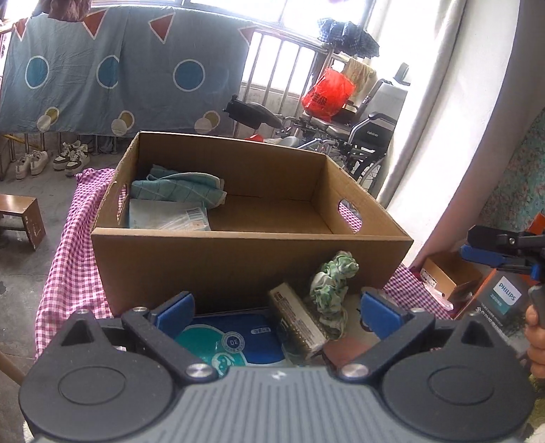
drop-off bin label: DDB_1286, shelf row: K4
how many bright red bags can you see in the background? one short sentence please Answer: there is one bright red bag.
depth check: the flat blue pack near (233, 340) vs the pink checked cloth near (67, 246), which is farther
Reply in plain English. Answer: It would be the pink checked cloth.
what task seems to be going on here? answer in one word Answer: sorting
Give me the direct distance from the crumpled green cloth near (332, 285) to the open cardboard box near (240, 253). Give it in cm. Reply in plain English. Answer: Approximately 9 centimeters.
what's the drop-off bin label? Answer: it's DDB_1286
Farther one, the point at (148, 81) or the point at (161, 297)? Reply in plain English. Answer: The point at (148, 81) is more distant.
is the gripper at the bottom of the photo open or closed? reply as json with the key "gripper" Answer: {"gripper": "open"}
